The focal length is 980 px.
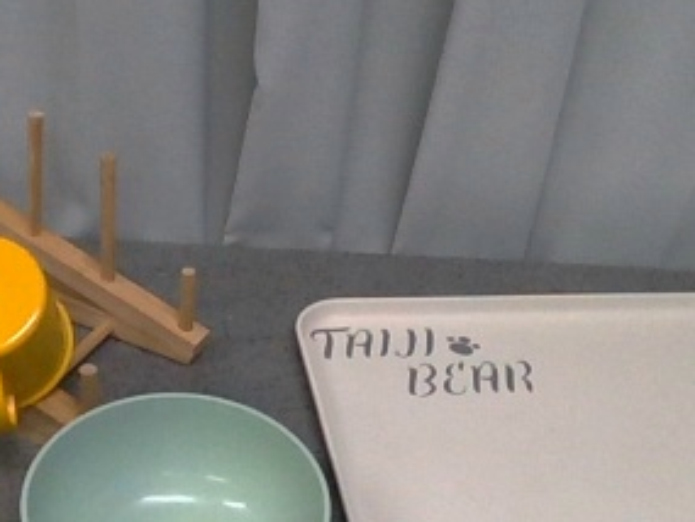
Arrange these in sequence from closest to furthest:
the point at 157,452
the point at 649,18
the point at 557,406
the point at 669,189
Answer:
the point at 157,452 < the point at 557,406 < the point at 649,18 < the point at 669,189

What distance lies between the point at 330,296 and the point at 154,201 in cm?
14.3

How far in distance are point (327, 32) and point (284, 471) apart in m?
0.305

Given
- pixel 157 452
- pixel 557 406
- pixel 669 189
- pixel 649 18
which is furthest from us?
pixel 669 189

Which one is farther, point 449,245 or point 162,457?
point 449,245

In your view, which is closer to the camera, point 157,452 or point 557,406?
point 157,452

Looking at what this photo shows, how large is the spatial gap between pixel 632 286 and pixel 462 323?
0.503 feet

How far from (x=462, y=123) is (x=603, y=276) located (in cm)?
17.3

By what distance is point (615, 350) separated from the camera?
0.671 meters

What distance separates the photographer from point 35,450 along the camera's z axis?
51.0 cm

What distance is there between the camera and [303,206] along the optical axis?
710 millimetres

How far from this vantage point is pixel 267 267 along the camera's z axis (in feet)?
2.311

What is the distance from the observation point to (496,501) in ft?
1.714

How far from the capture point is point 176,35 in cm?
62.8

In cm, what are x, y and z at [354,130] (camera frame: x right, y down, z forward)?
(0.4, -9.0, 69.0)

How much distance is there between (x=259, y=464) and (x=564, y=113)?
36.2 centimetres

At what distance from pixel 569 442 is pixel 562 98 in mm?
240

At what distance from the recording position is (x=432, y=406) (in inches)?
23.15

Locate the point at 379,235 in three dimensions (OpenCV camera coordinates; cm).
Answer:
(2.2, -1.8, 73.8)

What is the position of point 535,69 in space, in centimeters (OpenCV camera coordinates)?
(12.1, -12.5, 66.4)

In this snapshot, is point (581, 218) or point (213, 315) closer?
point (213, 315)

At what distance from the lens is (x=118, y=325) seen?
596 mm

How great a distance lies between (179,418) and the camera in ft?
1.553
